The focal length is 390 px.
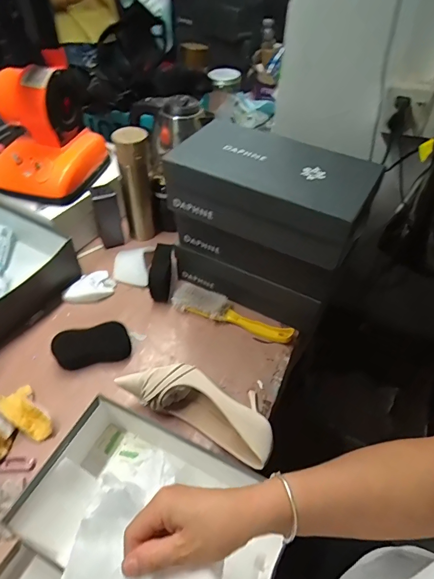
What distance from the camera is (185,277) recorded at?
782mm

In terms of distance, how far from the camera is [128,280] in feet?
2.559

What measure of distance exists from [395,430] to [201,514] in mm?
1134

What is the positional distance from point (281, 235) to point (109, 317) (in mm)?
367

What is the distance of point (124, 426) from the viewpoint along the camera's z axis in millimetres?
596

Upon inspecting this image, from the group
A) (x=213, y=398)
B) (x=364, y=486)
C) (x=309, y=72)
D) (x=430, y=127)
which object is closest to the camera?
(x=364, y=486)

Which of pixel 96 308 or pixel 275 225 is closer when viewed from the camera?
pixel 275 225

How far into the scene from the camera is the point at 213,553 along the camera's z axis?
318 millimetres

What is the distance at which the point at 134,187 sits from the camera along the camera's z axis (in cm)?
78.6

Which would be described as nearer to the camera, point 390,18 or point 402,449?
point 402,449

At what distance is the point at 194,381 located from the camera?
1.848 ft

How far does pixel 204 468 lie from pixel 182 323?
0.862 ft

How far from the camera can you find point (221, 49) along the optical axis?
1337 mm

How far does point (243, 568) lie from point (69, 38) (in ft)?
5.697

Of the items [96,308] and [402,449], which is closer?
[402,449]

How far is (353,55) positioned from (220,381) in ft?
2.213

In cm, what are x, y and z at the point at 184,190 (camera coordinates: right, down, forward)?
(-5.1, -15.3, 60.0)

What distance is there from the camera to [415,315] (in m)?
1.025

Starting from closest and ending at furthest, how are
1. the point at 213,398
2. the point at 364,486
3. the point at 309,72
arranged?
1. the point at 364,486
2. the point at 213,398
3. the point at 309,72

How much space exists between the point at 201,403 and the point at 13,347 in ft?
1.183

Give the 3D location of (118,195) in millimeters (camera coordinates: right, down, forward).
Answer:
(-209, -200, 823)

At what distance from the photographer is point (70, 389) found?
0.622 meters

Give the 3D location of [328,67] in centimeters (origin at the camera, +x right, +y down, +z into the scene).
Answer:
(24.9, -49.7, 86.8)
